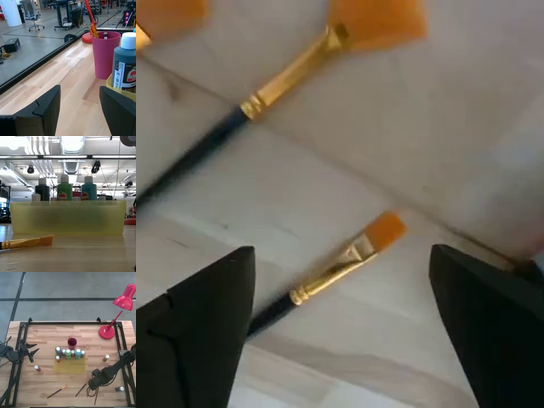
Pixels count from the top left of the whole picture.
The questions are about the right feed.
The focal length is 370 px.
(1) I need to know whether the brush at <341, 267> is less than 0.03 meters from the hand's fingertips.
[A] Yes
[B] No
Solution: A
